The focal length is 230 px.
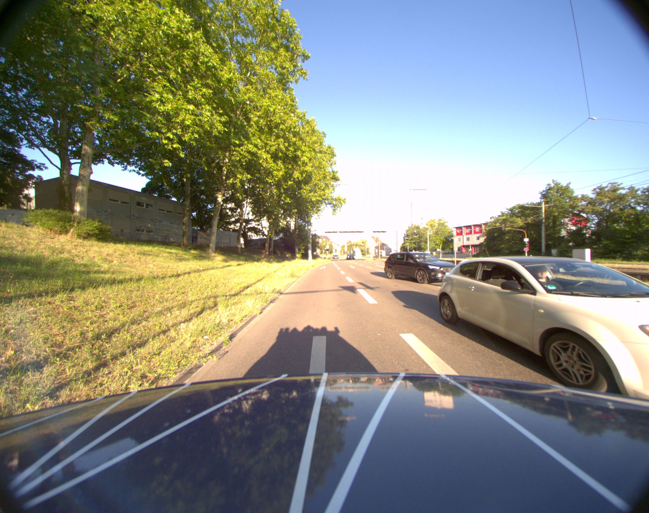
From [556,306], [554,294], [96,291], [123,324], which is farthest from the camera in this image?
[96,291]

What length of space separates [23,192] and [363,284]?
2948 cm

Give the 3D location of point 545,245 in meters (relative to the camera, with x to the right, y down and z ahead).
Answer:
(45.79, -2.84, 47.53)

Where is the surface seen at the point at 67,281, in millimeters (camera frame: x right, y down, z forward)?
(-7021, 608, 6197)

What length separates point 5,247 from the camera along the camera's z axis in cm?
716

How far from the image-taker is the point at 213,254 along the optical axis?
19893mm

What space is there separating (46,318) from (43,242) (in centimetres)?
731

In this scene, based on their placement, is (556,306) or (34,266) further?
(34,266)

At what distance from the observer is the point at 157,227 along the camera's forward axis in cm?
2755

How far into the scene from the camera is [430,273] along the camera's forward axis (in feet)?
36.4

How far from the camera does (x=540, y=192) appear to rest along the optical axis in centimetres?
4512

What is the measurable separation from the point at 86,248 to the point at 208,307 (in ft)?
25.1

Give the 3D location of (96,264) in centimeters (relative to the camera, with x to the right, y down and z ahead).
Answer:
(-858, 20, 852)

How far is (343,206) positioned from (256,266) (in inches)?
951

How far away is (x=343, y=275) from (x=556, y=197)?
160 feet

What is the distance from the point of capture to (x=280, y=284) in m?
12.8

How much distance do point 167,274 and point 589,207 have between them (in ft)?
178

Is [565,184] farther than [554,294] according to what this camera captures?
Yes

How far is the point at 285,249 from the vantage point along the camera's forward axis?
59.3 meters

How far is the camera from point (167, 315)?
5945mm

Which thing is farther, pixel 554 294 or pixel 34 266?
pixel 34 266

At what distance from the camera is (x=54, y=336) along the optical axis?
3899mm

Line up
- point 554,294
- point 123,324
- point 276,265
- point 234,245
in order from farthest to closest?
point 234,245
point 276,265
point 123,324
point 554,294
